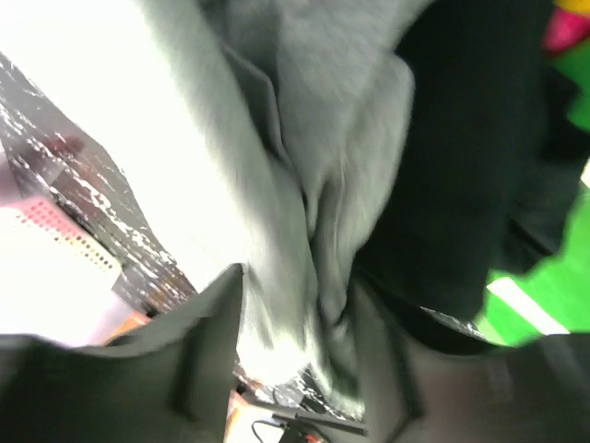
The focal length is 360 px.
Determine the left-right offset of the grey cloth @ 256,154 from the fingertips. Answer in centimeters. Close to 1.2 cm to the left.
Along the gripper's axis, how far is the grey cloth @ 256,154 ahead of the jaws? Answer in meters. The grey cloth @ 256,154: 0.011 m.
